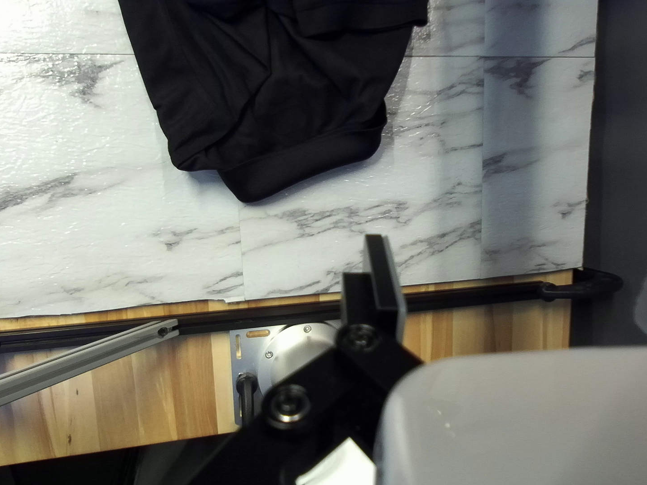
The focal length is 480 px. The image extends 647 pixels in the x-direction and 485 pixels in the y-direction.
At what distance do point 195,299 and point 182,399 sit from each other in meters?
0.124

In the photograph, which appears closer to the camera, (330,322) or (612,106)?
(330,322)

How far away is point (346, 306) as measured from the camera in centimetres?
12.3

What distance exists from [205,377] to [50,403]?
6.72 inches

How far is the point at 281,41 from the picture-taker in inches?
20.04

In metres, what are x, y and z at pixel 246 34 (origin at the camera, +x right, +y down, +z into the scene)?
(-0.082, -0.223, 0.508)

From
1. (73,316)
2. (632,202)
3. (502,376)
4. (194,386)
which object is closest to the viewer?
(502,376)

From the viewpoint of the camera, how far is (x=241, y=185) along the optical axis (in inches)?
20.42

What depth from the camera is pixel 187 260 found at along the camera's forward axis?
53.7 centimetres

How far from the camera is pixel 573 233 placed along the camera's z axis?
638mm

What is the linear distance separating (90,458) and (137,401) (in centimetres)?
9.9

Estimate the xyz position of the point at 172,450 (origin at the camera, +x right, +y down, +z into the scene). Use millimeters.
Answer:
(-188, 259, 588)

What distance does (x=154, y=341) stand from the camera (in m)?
0.509

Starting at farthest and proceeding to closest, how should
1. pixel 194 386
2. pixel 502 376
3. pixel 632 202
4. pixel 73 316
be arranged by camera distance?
1. pixel 632 202
2. pixel 194 386
3. pixel 73 316
4. pixel 502 376

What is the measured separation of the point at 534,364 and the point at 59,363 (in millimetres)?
456

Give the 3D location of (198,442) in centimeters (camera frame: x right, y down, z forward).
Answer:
(-15.6, 25.1, 59.4)

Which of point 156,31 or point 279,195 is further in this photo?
point 279,195

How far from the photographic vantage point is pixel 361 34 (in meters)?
0.532

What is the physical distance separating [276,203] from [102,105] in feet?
0.683

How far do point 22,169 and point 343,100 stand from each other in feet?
1.131

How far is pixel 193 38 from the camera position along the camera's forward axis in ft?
1.630

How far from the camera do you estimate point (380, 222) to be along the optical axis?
57.9cm

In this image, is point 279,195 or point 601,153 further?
point 601,153
